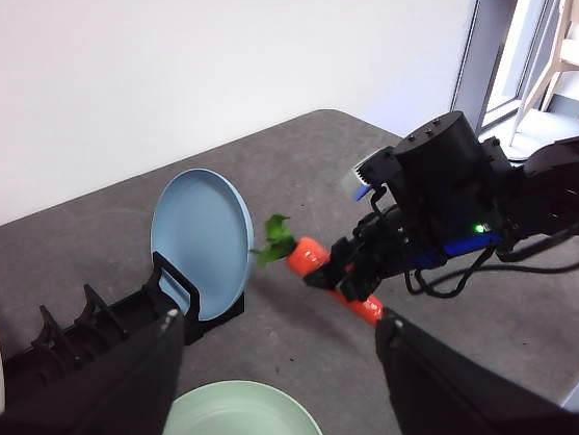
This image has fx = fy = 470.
From the viewpoint of this photo, the surface at [163, 15] is 845 millimetres away.
The camera is separated from the rack near [98, 328] by 595 millimetres.
Straight-line distance, the rack near [98, 328] to the surface at [273, 112]: 710 millimetres.
The camera's distance to the surface at [492, 165] comes out to 400 millimetres.
Comparing the surface at [177, 184] with the surface at [91, 13], the object at greater depth is the surface at [91, 13].
The range from the camera to the surface at [516, 369] is 597 millimetres.
Relative to the camera, the surface at [515, 373] sits at a depth of 594 millimetres.
